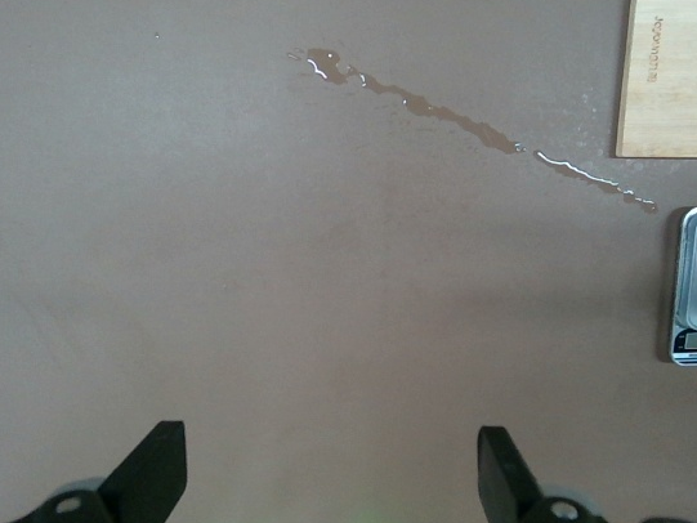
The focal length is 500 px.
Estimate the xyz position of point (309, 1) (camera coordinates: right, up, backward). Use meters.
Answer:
(-0.044, 0.297, -0.571)

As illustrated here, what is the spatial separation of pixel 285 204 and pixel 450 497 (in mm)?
468

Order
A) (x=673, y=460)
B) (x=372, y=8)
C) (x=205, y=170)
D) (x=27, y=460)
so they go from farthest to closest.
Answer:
(x=27, y=460), (x=673, y=460), (x=205, y=170), (x=372, y=8)

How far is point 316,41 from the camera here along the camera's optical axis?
1.903 ft

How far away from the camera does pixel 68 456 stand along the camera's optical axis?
0.710 metres

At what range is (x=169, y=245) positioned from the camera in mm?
639

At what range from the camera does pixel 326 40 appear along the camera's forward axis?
0.579 meters

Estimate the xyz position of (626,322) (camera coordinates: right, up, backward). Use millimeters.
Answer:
(361, -79, -633)

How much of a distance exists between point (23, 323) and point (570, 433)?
2.458ft

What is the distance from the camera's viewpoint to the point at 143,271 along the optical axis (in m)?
0.648

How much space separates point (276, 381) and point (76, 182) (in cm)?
35.7

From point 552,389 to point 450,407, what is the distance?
0.138m

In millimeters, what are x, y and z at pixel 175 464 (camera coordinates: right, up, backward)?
(-51, -60, -148)

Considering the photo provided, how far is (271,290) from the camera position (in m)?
0.645

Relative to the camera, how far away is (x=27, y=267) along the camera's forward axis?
65.3 centimetres

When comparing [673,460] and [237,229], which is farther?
[673,460]

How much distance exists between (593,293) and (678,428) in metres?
0.235

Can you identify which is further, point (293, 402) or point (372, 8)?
point (293, 402)

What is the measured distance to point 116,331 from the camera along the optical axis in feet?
2.188

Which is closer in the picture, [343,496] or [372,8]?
[372,8]

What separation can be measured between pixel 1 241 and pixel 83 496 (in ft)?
2.135

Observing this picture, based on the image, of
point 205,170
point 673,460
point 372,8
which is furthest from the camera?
point 673,460

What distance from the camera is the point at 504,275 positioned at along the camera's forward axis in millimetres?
627
